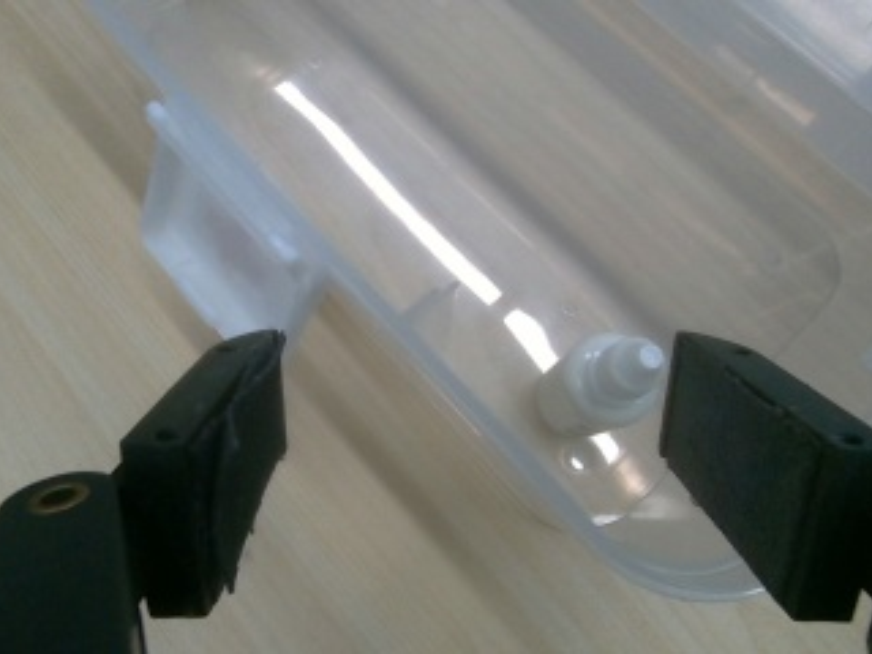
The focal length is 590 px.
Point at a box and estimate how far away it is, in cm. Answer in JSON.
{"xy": [497, 167], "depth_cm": 26.0}
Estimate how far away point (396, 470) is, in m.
0.23
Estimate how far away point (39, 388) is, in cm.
24.3
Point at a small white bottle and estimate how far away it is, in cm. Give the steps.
Position in the image: (598, 391)
Edges: (591, 339), (613, 426)
Apparent span = √((613 - 591)² + (426 - 339)²) = 90 px
Actual span ≈ 3.0 cm
Depth = focal length × actual span / apparent span = 590 × 3.0 / 90 = 19.7 cm
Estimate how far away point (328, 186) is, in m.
0.26
